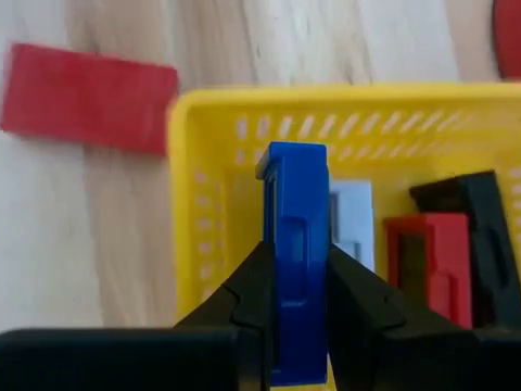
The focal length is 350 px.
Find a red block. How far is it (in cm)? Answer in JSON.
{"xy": [84, 98], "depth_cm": 13.3}
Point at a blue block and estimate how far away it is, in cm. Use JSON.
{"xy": [291, 167], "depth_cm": 9.4}
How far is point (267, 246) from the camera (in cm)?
10.4
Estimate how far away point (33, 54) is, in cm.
13.3
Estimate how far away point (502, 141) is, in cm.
14.2
